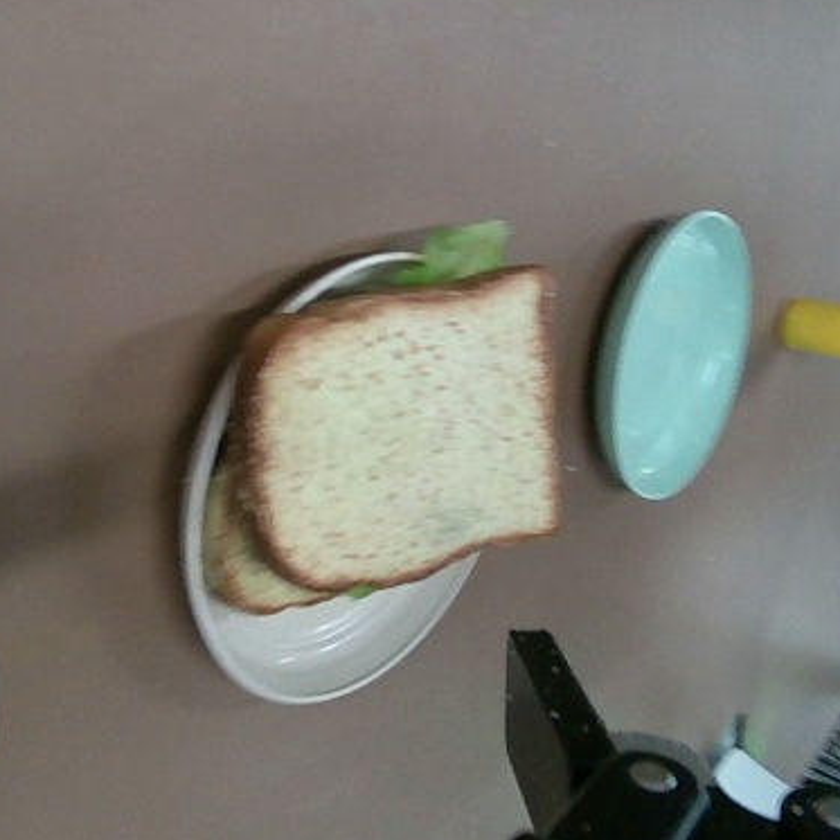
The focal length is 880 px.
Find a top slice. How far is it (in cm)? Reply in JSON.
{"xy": [397, 410], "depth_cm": 34.0}
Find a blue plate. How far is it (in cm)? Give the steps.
Location: (676, 329)
Opposite edges: (633, 489), (713, 212)
Size in the image = sqrt((713 - 633)**2 + (489 - 212)**2) = 288 px
True size ~ 19.7 cm
Distance = focal length * true size / size in the image = 880 * 19.7 / 288 = 60.2 cm
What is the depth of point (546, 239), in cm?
49.3
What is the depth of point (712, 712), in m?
0.873
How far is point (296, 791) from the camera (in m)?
0.422
